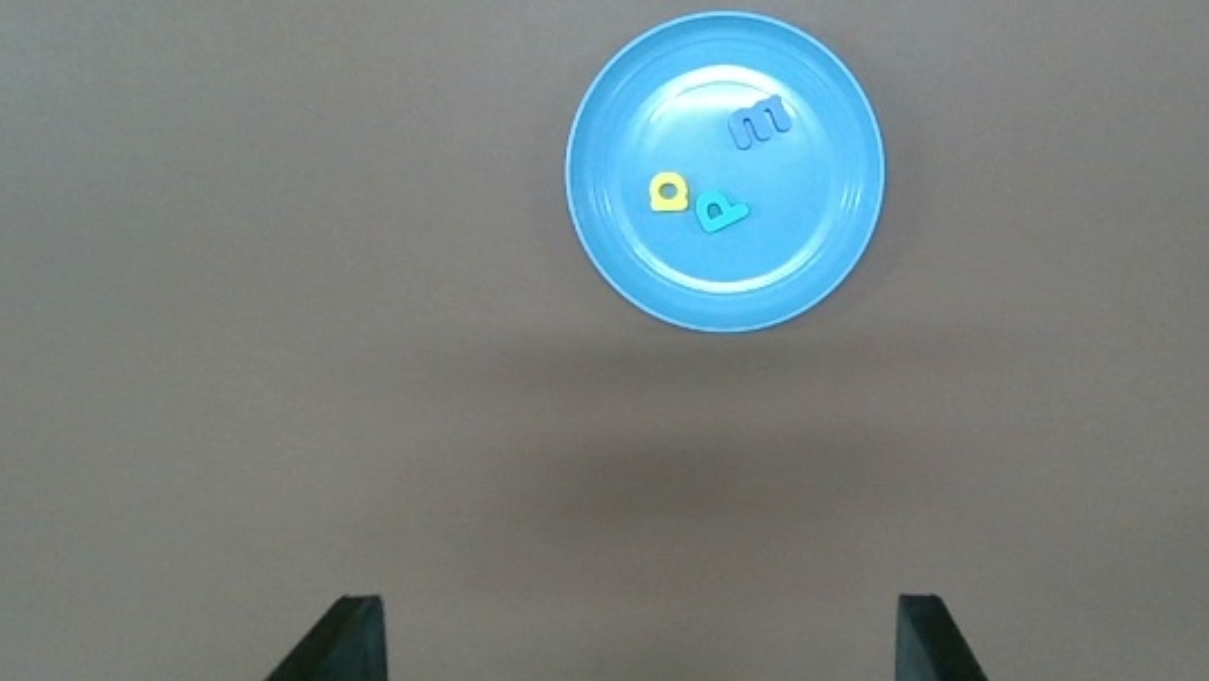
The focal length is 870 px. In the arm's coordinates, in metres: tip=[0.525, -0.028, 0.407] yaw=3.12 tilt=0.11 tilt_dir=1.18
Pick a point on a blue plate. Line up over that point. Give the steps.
Blue plate: pixel (724, 144)
Spot straight below the gripper: (707, 264)
Error right in the picture ≈ 0.011 m
Error up in the picture ≈ 0.076 m
Picture right, in the arm's axes = (cos(yaw), sin(yaw)) = (cos(3.12), sin(3.12)) = (-1.000, 0.022)
Picture up, in the arm's axes = (-sin(yaw), cos(yaw)) = (-0.022, -1.000)
Move = error right · picture right + error up · picture up = 0.011 · (-1.000, 0.022) + 0.076 · (-0.022, -1.000) = (-0.013, -0.076) m
New position = tip + move = (0.525, -0.028) + (-0.013, -0.076) = (0.512, -0.104) m
Length of the move = √((-0.013)² + (-0.076)²) = 0.077 m
Lined up already (within 0.02 m)? 0.077 ≥ 0.02, so no
